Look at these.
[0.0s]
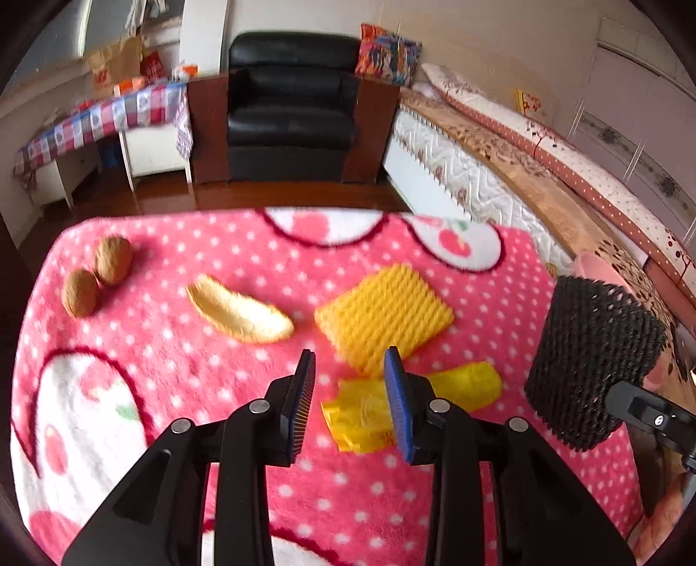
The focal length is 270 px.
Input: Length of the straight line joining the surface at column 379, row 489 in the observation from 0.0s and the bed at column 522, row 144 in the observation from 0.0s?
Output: Roughly 1012 millimeters.
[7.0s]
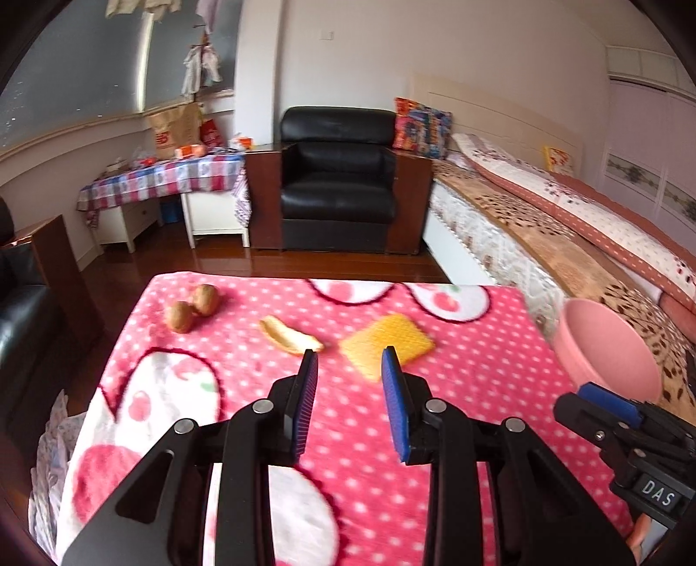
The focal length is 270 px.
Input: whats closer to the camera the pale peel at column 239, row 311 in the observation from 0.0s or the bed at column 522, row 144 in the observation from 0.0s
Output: Pretty sure it's the pale peel.
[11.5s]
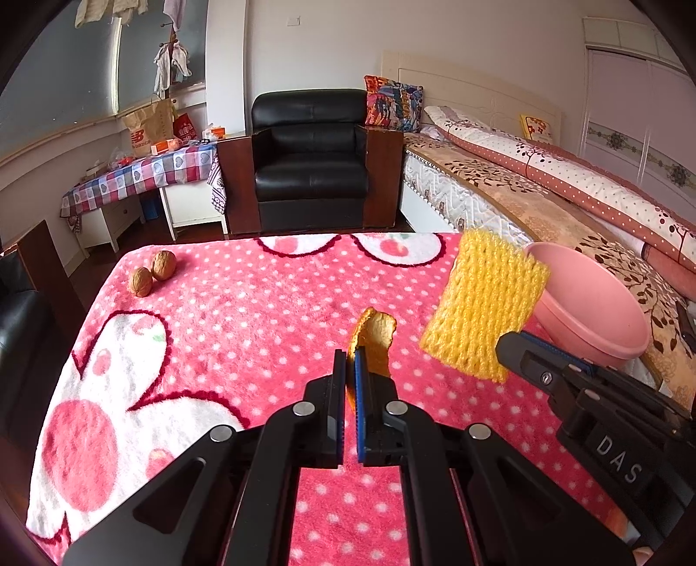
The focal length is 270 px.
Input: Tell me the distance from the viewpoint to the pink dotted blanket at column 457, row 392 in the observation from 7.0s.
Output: Its depth is about 223 millimeters.
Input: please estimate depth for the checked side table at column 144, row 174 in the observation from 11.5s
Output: 1033 millimeters or so.
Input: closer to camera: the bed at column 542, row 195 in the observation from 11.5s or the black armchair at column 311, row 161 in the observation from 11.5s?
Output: The bed is nearer the lens.
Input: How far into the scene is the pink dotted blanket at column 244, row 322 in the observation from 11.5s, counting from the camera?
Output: It's 230 millimeters away.
